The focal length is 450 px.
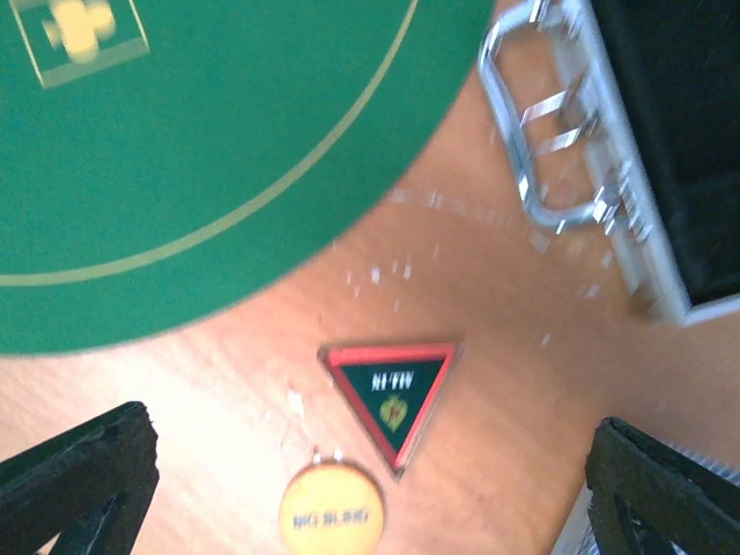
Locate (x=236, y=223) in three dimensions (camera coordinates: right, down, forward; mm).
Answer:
(-64, -25, 216)

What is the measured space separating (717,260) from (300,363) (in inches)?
7.63

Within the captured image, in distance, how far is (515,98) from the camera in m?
0.222

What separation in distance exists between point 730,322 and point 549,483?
0.388 feet

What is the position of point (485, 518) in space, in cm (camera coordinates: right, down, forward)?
(5.4, 11.5, 21.2)

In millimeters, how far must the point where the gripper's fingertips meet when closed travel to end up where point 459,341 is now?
127

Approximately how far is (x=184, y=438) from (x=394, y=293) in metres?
0.121

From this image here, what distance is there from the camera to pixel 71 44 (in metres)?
0.219

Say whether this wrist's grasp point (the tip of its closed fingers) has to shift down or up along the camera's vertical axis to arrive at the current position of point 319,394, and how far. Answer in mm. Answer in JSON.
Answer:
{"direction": "down", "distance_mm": 24}

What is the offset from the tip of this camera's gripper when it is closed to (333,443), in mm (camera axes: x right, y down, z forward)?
(-19, 47, 117)

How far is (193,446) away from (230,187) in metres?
0.124

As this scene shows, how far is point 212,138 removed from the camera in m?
0.218

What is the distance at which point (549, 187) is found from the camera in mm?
220

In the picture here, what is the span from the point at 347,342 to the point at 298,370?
2.6 cm

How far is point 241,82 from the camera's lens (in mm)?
219

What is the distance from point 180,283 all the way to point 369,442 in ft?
0.382

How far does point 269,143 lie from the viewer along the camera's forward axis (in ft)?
0.715

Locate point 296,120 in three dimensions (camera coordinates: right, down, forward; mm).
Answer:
(-35, -75, 219)

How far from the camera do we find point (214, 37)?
8.68 inches

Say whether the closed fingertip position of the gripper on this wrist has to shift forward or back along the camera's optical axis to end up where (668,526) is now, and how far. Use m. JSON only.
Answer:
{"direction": "back", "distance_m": 0.021}

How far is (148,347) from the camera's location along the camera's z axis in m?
0.214

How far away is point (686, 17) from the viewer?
21.6 centimetres
